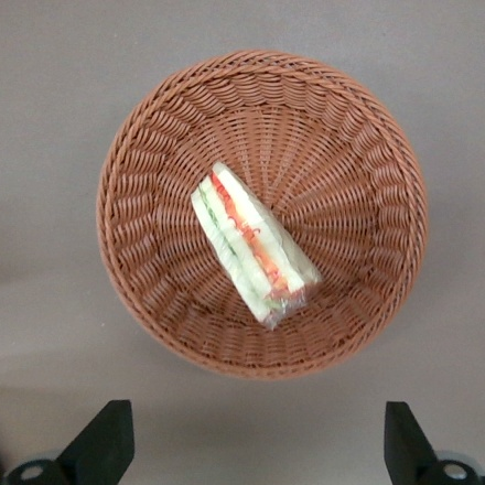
[request] If you were moving the round reddish-brown basket at pixel <147, 144> instead, would you move it right or left, as the camera sees it, to put it dead centre?
[reply] Right.
[request] Would the centre of the photo get closer to the round reddish-brown basket at pixel <147, 144> if the round reddish-brown basket at pixel <147, 144> were nudged slightly rightward?
[reply] Yes.
